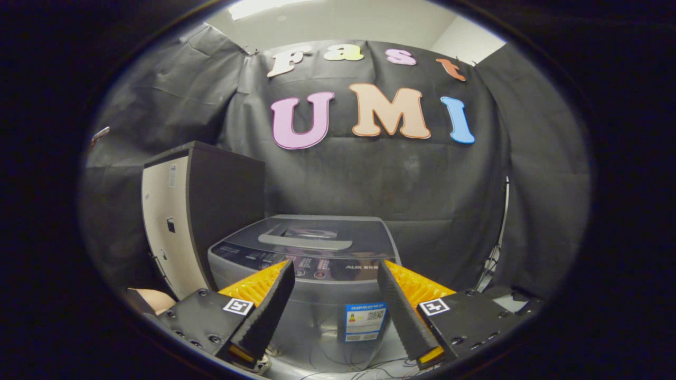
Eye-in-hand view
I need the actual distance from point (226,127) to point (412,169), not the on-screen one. approx. 33.7 in
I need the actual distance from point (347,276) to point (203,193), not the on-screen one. approx. 12.2 in
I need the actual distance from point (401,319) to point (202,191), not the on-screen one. approx. 14.4 in
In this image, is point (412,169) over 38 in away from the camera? no
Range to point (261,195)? approx. 20.2 in
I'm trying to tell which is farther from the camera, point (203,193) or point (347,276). point (203,193)
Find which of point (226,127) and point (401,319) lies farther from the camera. point (226,127)
